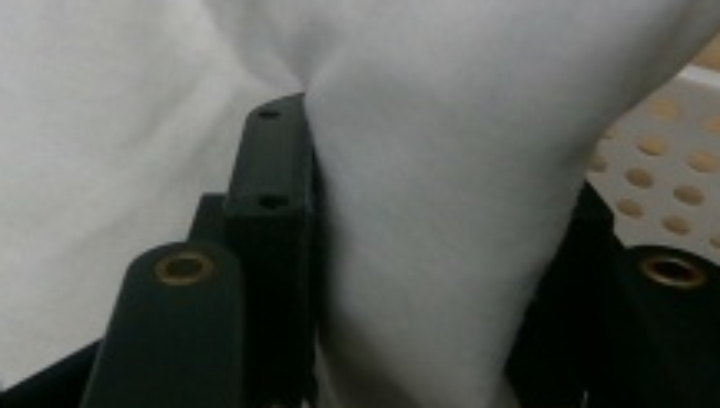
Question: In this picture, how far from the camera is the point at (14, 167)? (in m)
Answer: Maybe 0.108m.

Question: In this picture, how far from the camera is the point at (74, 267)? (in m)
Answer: Maybe 0.103m.

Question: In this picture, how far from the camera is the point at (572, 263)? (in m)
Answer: Maybe 0.080m.

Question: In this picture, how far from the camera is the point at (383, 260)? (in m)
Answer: Maybe 0.080m.

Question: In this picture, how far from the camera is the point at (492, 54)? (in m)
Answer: Maybe 0.066m.

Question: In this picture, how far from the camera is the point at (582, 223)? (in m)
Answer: Maybe 0.080m.

